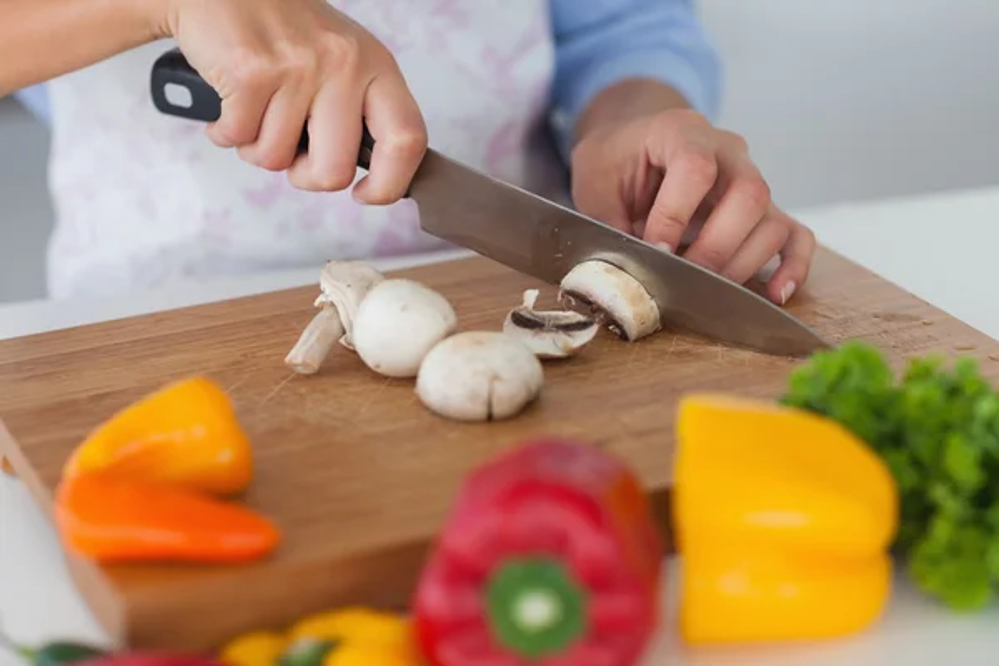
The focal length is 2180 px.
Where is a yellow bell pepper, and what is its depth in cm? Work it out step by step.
Position in the image: (776, 525)
Edge pixels: (720, 395), (826, 635)
Span in pixels = √((826 - 720)² + (635 - 395)²) = 262 px
Actual span ≈ 8.6 cm
Distance from the camera = focal length × actual span / span in pixels = 2180 × 8.6 / 262 = 71.6 cm
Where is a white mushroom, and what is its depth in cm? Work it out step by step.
Position in the image: (480, 377)
Edge pixels: (417, 382), (543, 372)
Span in pixels = √((543 - 417)² + (382 - 372)²) = 126 px
Actual span ≈ 4.9 cm
Distance from the camera = focal length × actual span / span in pixels = 2180 × 4.9 / 126 = 84.8 cm
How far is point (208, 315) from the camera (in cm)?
97.2
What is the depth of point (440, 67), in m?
1.135
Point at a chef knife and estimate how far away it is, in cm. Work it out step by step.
Position in the image: (545, 233)
Edge pixels: (155, 79), (820, 348)
Span in pixels = √((820 - 155)² + (348 - 79)²) = 717 px
Actual span ≈ 31.1 cm
Distance from the camera = focal length × actual span / span in pixels = 2180 × 31.1 / 717 = 94.6 cm
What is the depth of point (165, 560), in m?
0.736
